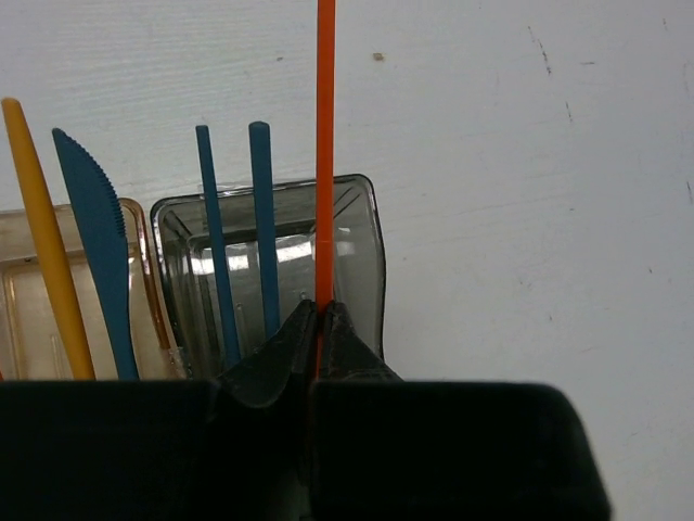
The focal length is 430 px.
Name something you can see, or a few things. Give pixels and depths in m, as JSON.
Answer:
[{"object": "dark grey bin", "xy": [363, 233], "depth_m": 0.178}, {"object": "tan bin", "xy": [24, 315], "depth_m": 0.186}]

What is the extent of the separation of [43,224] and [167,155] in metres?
0.083

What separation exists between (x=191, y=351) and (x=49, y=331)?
0.079 metres

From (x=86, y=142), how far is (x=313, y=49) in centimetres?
12.4

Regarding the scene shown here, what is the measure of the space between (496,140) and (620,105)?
9.7 cm

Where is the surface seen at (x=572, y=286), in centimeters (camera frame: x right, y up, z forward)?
(13.9, -1.3, 25.3)

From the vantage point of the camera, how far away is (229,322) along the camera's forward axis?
16.0cm

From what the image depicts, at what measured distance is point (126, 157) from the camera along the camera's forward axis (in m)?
0.202

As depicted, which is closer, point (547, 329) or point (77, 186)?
point (77, 186)

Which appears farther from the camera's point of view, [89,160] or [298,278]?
[298,278]

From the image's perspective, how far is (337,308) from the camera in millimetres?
134

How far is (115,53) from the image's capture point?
0.204 metres

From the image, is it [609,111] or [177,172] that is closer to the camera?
[177,172]

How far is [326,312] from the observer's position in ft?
0.433

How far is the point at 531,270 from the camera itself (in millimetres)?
247

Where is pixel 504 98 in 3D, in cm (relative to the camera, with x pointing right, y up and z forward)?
(9.9, 9.9, 25.2)

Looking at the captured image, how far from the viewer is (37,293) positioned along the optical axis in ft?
0.617

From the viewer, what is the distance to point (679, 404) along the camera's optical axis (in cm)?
26.3
